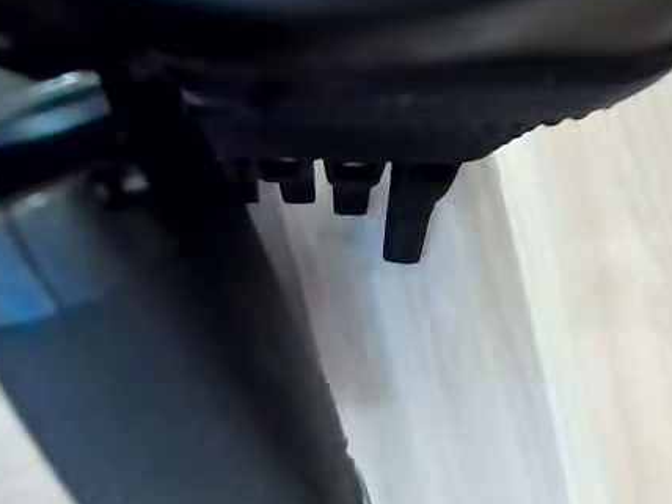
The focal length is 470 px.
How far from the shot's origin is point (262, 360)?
0.060 metres

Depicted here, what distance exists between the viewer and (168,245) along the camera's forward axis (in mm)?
52

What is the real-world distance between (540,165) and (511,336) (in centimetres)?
6.3

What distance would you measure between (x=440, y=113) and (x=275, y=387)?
4.2 cm

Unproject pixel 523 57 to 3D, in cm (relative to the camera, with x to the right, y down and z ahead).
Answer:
(2.0, -2.1, 5.1)

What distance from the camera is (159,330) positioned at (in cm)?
5.2

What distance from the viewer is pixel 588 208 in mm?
164

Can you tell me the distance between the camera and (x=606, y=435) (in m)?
0.167

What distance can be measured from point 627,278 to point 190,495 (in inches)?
6.25

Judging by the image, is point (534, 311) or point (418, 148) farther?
point (534, 311)

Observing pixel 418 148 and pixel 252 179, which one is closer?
pixel 418 148

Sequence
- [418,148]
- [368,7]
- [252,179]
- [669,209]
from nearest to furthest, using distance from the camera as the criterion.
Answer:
[368,7] < [418,148] < [252,179] < [669,209]

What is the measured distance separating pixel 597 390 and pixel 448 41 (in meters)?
0.160

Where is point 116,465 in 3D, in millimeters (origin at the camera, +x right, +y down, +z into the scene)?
(-27, 26, 58)

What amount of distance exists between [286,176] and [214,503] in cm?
8.4

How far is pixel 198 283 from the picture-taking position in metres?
0.054

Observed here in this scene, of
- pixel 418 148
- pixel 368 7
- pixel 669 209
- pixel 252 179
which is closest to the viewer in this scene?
pixel 368 7

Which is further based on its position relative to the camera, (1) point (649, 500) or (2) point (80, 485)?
(1) point (649, 500)

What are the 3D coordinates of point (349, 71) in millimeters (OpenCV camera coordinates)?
(1, -19, 51)

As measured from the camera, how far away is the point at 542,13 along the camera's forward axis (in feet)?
0.155

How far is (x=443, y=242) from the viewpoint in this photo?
0.638 feet

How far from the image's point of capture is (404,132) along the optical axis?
7.1 centimetres

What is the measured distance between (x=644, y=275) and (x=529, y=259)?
3.8cm
